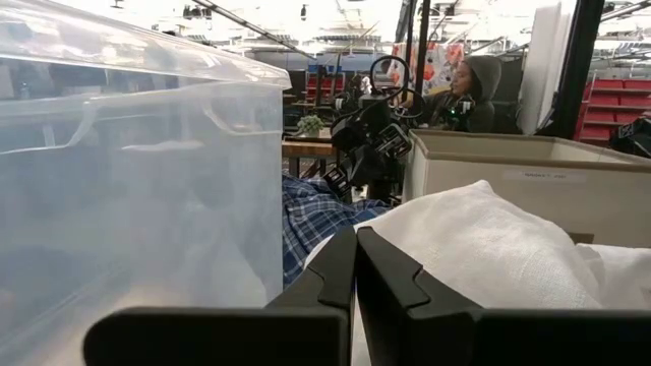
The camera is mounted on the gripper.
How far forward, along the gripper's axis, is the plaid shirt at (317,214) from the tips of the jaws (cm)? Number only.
35.7
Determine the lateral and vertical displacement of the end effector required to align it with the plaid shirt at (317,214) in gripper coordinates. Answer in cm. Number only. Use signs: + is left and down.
[2.6, 15.5]
